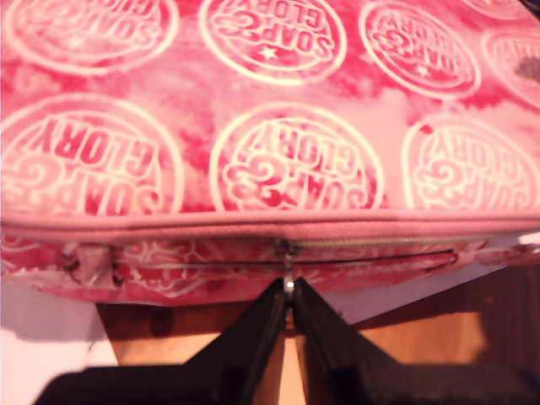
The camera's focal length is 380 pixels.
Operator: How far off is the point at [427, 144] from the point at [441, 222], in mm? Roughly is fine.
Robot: Estimated: 30 millimeters.
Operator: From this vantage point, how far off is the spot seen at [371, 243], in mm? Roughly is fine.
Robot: 121 millimeters from the camera.
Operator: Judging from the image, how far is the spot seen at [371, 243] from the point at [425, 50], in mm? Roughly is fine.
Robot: Approximately 93 millimeters.
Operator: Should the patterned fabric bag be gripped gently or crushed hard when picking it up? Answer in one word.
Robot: Gently
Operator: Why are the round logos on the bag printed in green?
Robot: The round logos aren't green; they are printed in a pale, whitish pink.
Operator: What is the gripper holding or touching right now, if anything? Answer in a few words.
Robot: The bag's zipper pull
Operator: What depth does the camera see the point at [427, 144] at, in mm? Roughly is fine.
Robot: Close to 134 millimeters.
